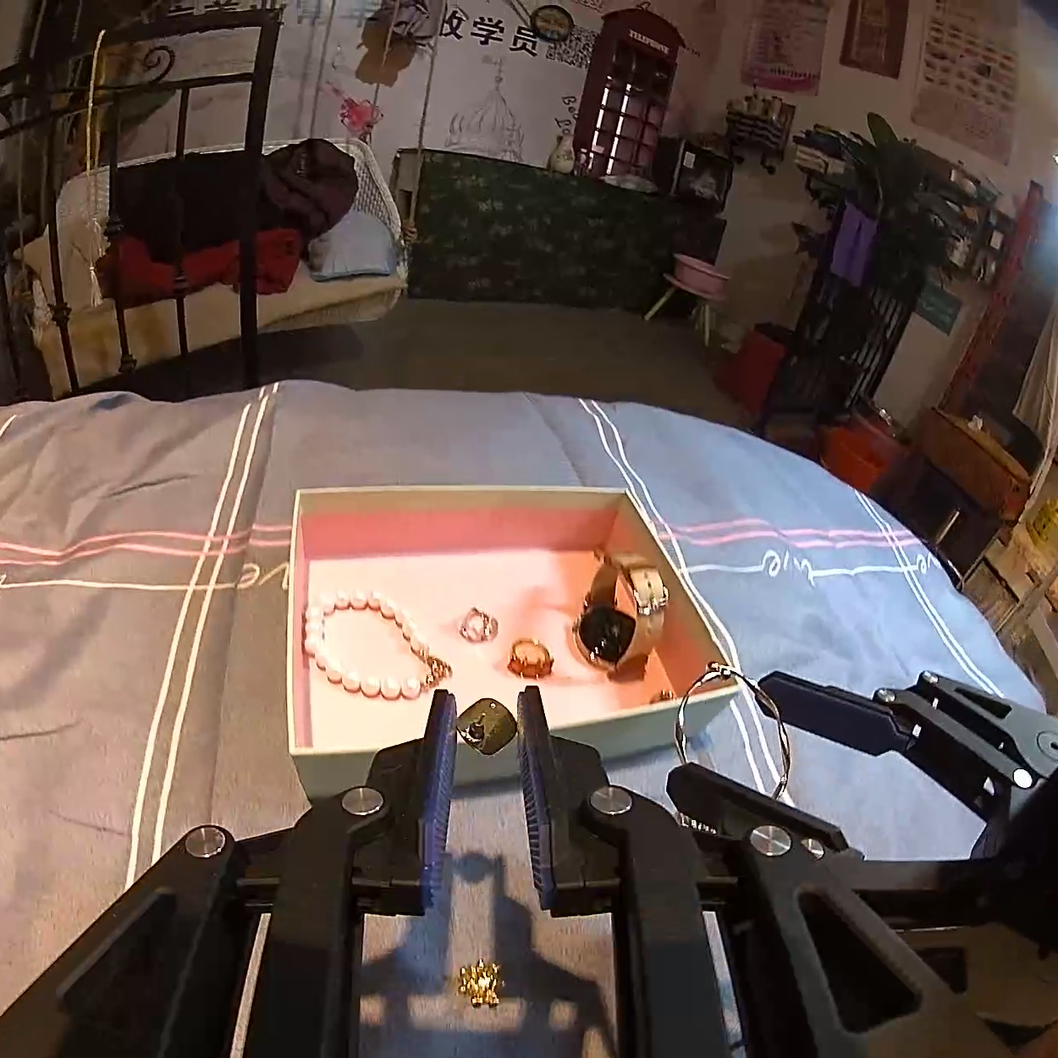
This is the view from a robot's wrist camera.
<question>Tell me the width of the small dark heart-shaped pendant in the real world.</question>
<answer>Best guess: 1.4 centimeters.</answer>
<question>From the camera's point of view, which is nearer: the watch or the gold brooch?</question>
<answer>That would be the gold brooch.</answer>
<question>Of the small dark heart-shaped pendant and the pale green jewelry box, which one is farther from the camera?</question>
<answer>The pale green jewelry box sits farther back.</answer>
